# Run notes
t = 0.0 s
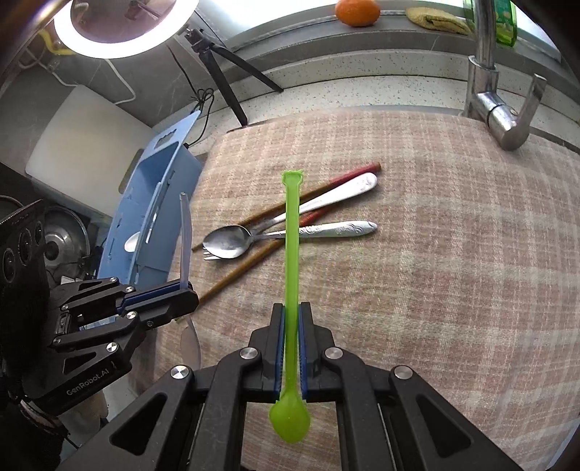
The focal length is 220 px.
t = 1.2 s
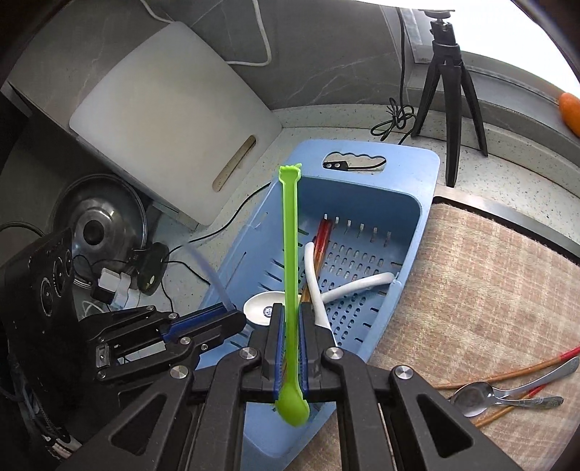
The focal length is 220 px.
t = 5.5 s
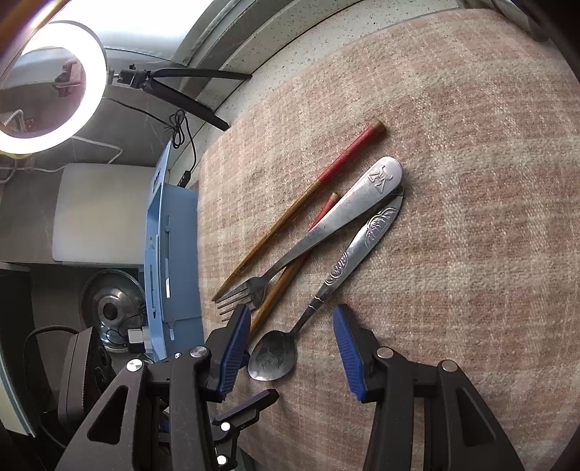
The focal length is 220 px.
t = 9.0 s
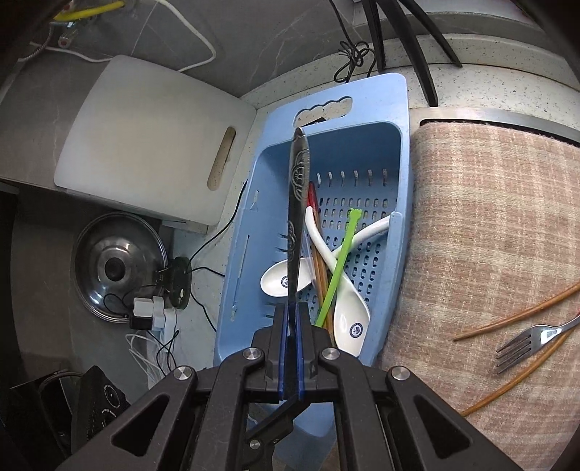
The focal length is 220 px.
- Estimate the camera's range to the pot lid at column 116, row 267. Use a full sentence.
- The pot lid at column 116, row 267 lies at roughly 44.0 cm from the camera.
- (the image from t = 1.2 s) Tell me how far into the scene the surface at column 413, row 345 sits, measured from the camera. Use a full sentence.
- The picture puts the surface at column 413, row 345 at a depth of 16.2 cm.
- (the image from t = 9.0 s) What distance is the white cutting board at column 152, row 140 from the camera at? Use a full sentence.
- In camera coordinates, the white cutting board at column 152, row 140 has a depth of 30.0 cm.
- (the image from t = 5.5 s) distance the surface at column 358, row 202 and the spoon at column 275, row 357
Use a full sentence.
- Between the surface at column 358, row 202 and the spoon at column 275, row 357, the distance is 11.7 cm.
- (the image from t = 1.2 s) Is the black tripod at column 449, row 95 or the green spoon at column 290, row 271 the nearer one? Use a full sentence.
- For the black tripod at column 449, row 95 versus the green spoon at column 290, row 271, closer to the camera is the green spoon.
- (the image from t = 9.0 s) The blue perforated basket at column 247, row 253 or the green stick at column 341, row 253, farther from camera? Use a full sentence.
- Comparing how far the blue perforated basket at column 247, row 253 and the green stick at column 341, row 253 are from the camera, the farther is the blue perforated basket.
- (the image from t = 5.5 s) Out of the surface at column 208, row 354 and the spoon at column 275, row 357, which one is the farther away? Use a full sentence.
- Of the surface at column 208, row 354 and the spoon at column 275, row 357, the one sitting further away is the spoon at column 275, row 357.
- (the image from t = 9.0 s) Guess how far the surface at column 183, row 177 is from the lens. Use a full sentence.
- The range from the camera to the surface at column 183, row 177 is 35.7 cm.
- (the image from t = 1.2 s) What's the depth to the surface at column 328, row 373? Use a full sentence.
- The z-distance from the camera to the surface at column 328, row 373 is 7.2 cm.
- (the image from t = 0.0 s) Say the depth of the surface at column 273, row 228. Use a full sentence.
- The distance from the camera to the surface at column 273, row 228 is 20.5 cm.
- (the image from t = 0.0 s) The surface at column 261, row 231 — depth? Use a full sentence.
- The z-distance from the camera to the surface at column 261, row 231 is 20.7 cm.
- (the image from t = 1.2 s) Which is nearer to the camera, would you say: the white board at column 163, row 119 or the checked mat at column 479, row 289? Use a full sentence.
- In the comparison between the white board at column 163, row 119 and the checked mat at column 479, row 289, the closer to the camera is the checked mat.
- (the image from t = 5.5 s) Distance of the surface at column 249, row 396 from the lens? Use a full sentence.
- The surface at column 249, row 396 appears at a camera distance of 18.3 cm.
